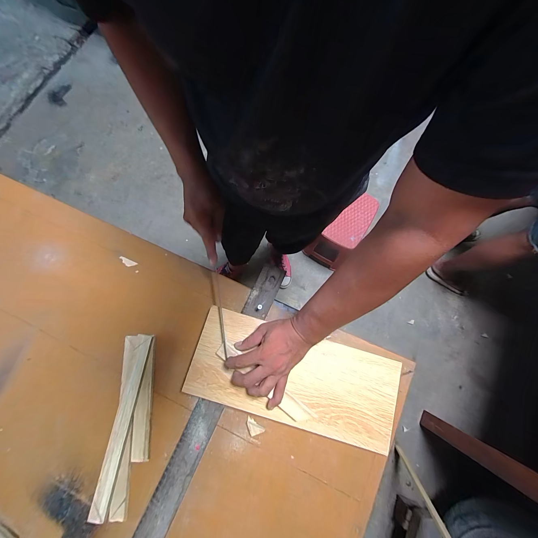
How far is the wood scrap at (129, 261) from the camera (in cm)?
49.5
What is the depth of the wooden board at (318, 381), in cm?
41.9
